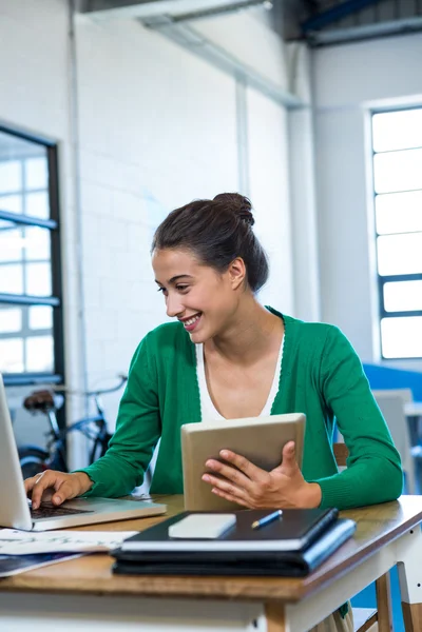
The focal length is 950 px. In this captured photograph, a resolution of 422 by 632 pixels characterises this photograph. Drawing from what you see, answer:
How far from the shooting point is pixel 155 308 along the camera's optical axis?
6172 millimetres

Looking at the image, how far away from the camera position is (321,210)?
350 inches

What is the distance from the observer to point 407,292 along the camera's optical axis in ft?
28.2

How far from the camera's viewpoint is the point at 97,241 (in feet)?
18.1

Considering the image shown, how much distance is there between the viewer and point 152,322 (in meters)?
6.12

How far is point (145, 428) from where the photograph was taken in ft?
6.59

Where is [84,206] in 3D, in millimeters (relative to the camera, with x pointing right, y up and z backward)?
(-722, 625, -5418)

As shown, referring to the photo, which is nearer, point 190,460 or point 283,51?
point 190,460

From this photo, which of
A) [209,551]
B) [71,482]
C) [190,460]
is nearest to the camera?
[209,551]

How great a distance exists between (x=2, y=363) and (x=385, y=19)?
541 centimetres

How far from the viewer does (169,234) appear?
6.24 ft

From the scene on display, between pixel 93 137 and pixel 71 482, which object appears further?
pixel 93 137

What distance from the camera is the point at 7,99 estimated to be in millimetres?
4797

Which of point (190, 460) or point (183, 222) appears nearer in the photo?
point (190, 460)

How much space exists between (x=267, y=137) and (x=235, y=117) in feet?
2.37

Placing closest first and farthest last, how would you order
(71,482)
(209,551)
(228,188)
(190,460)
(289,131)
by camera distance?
(209,551) → (190,460) → (71,482) → (228,188) → (289,131)

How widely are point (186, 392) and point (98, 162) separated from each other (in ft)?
12.6

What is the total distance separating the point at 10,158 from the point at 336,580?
4183mm

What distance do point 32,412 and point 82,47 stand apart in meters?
2.20

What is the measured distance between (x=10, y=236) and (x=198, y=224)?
10.5 ft

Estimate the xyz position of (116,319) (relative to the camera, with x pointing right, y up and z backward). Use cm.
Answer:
(-57, -2, -568)

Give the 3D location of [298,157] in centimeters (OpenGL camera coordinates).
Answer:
(81, 147, -876)

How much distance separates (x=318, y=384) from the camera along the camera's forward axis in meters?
1.90
